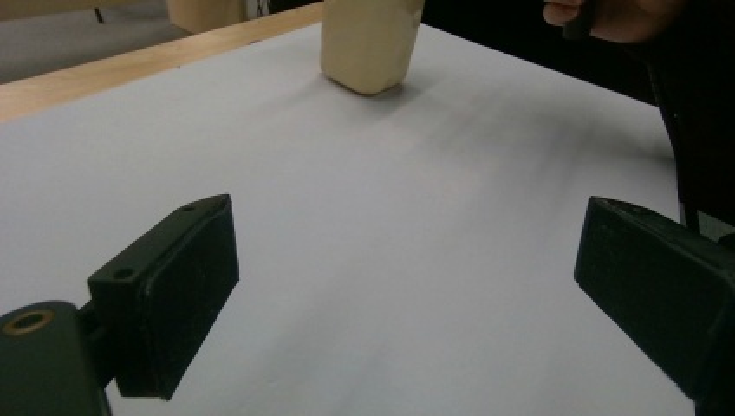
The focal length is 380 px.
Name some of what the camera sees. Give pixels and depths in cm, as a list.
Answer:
- pale cup (368, 44): 37.1 cm

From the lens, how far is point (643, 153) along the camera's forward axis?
1.362ft

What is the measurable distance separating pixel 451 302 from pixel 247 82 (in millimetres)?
307

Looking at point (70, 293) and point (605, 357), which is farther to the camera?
point (605, 357)

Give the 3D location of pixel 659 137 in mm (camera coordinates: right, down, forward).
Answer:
(350, -84, 447)

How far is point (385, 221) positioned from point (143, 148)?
20.1 cm

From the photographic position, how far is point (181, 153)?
0.987 ft

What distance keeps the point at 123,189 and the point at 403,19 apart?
28.7cm

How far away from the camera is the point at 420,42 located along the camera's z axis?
549mm

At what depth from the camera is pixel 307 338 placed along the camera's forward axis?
0.678 feet

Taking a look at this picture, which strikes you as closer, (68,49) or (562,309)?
(562,309)

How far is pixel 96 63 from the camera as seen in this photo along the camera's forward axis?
16.23 inches

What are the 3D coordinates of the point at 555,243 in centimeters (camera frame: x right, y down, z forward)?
(14.7, 2.8, 29.4)

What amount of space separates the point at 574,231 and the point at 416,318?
0.17 meters

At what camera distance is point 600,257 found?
3.48 inches

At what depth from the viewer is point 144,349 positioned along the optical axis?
6.2 centimetres

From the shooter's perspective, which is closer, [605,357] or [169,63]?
[605,357]

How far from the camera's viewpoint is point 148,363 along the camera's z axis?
63 mm
